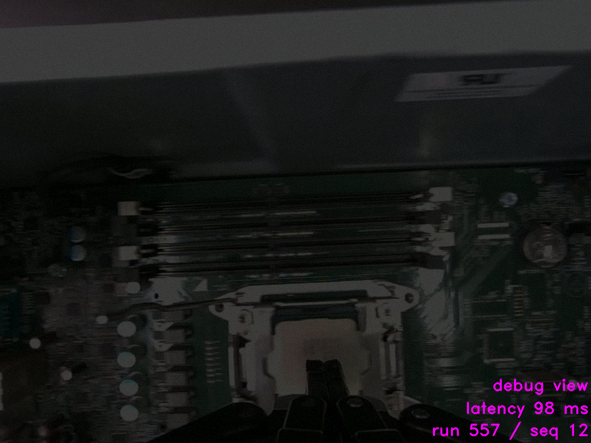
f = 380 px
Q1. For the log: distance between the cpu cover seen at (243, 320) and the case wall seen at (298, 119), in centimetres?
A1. Roughly 11.2 centimetres.

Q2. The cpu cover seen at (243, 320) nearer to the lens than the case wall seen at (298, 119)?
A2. No.

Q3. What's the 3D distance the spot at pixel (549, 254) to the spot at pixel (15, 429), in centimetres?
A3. Roughly 26.9 centimetres.

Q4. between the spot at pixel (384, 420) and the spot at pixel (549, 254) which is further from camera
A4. The spot at pixel (549, 254).

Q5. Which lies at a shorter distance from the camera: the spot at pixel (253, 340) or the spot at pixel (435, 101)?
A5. The spot at pixel (435, 101).

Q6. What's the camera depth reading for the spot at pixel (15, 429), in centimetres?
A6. Roughly 17.5 centimetres.

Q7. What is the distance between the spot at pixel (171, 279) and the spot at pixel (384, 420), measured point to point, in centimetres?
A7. Roughly 12.4 centimetres.

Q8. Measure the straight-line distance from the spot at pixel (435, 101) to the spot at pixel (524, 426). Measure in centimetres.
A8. Roughly 18.0 centimetres.

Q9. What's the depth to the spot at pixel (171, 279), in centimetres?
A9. Roughly 18.6 centimetres.

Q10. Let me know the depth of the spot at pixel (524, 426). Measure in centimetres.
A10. Roughly 18.3 centimetres.

